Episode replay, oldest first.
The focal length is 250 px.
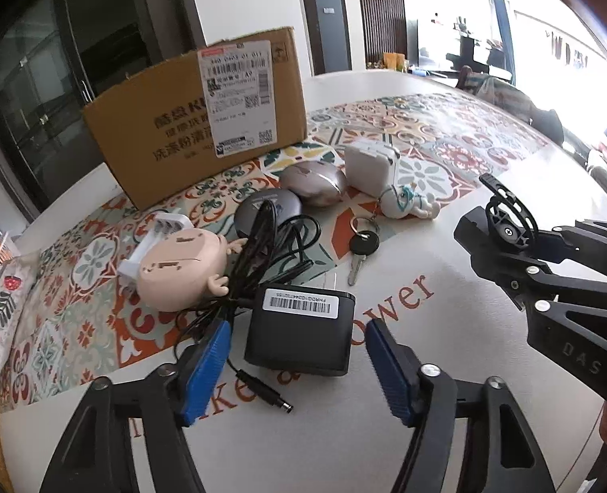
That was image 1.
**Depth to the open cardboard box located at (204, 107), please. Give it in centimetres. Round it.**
The open cardboard box located at (204, 107) is at a depth of 21 centimeters.

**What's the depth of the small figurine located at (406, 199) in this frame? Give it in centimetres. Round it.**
The distance from the camera to the small figurine located at (406, 199) is 18 centimeters.

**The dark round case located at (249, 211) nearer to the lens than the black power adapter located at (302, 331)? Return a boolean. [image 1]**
False

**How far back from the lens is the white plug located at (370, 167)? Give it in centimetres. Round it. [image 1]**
As far as I can tell, the white plug located at (370, 167) is 19 centimeters from the camera.

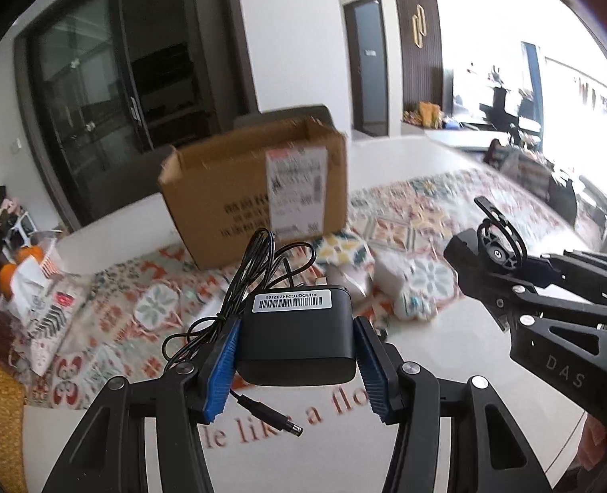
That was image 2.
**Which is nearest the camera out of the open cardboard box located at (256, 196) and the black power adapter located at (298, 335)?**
Of the open cardboard box located at (256, 196) and the black power adapter located at (298, 335), nearest the camera position is the black power adapter.

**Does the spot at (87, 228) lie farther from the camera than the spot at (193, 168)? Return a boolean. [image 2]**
True

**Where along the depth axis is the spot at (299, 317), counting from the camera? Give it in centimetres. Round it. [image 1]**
The camera sees the spot at (299, 317) at a depth of 12 centimeters.

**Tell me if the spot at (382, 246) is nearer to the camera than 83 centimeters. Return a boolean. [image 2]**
True

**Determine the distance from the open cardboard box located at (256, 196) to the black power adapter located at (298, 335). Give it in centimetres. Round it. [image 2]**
The actual distance between the open cardboard box located at (256, 196) and the black power adapter located at (298, 335) is close to 22 centimeters.

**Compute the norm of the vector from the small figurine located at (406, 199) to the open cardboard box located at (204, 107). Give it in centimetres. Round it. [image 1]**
Between the small figurine located at (406, 199) and the open cardboard box located at (204, 107), the distance is 21 centimeters.

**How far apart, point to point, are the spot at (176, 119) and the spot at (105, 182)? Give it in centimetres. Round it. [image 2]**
The spot at (176, 119) and the spot at (105, 182) sit about 270 centimeters from each other.

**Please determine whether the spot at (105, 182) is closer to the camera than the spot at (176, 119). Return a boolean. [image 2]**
True

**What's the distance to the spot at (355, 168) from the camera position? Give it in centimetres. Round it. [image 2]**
In camera coordinates, the spot at (355, 168) has a depth of 57 centimeters.

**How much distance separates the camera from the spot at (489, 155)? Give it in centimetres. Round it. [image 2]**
Looking through the camera, the spot at (489, 155) is about 62 centimeters away.

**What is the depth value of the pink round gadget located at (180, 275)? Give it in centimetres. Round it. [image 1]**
The distance between the lens and the pink round gadget located at (180, 275) is 13 centimeters.

